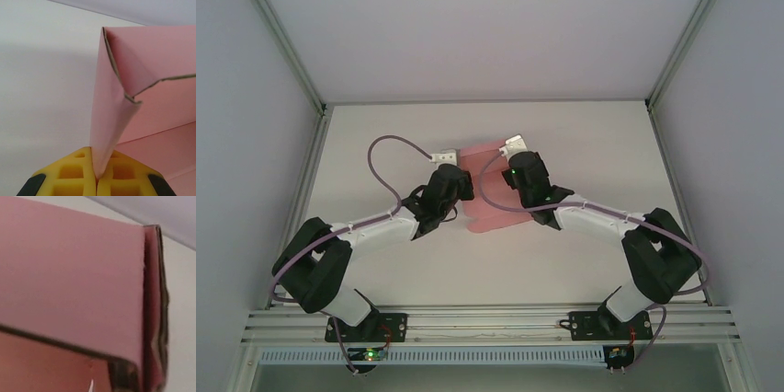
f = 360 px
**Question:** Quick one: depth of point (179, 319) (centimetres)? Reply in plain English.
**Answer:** Close to 37 cm.

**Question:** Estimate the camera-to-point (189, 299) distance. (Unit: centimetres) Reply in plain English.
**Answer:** Its depth is about 40 cm.

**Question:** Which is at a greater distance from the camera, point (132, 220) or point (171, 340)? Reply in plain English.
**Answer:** Point (132, 220) is more distant.

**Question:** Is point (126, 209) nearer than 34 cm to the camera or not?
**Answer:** no

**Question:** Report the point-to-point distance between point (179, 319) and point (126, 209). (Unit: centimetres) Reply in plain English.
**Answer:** Estimated: 18 cm.

